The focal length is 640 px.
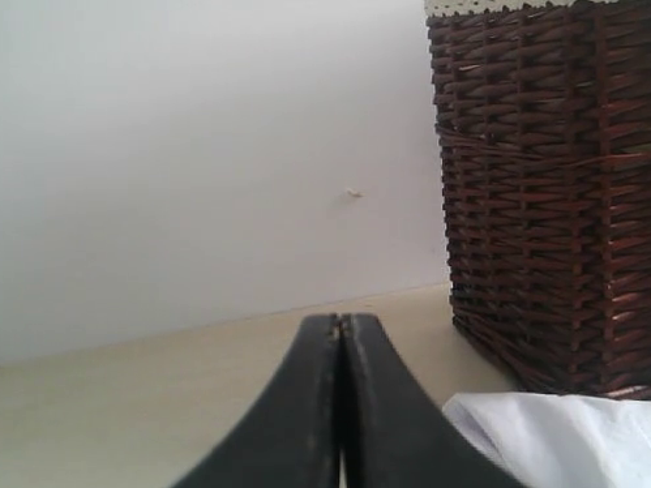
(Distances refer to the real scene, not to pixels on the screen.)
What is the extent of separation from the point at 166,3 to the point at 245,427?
1.973 ft

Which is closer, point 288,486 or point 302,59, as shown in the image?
point 288,486

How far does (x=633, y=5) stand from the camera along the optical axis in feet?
1.14

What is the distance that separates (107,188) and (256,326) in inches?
8.30

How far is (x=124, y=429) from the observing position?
0.55 meters

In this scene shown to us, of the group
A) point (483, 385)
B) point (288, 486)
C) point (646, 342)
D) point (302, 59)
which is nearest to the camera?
point (288, 486)

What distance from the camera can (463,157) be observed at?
551 millimetres

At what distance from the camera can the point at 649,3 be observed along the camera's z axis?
344mm

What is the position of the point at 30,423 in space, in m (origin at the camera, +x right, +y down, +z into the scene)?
(-0.252, 0.152, 0.574)

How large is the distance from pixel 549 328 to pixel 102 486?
34.7 cm

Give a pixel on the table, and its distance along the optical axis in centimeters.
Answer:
[75,427], 56.0 centimeters

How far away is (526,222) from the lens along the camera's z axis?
0.49m

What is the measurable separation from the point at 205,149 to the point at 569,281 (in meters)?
0.38

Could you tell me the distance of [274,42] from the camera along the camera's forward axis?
2.087ft

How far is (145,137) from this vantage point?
64.4 cm

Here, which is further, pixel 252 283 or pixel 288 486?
pixel 252 283

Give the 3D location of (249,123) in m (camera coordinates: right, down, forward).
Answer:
(-0.078, -0.125, 0.658)

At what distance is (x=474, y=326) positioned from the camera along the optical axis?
1.997 feet

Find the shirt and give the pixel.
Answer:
(598,441)
